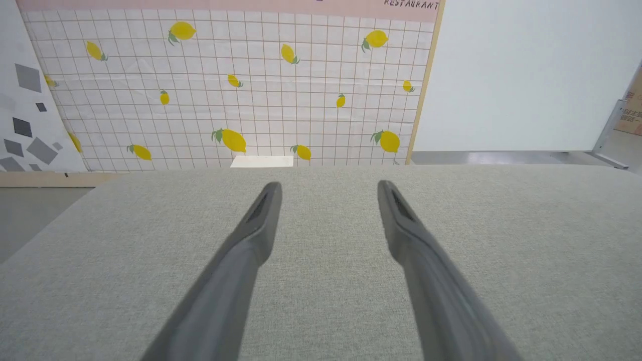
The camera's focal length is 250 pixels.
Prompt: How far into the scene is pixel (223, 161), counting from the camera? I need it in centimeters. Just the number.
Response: 91.5

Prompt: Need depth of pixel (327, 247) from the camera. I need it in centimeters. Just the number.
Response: 25.2

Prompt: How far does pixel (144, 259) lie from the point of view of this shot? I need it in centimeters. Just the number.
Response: 23.6

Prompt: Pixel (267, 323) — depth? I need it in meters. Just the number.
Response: 0.186

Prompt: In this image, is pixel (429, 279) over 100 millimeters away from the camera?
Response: nope

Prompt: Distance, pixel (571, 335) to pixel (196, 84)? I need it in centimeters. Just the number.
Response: 93.5

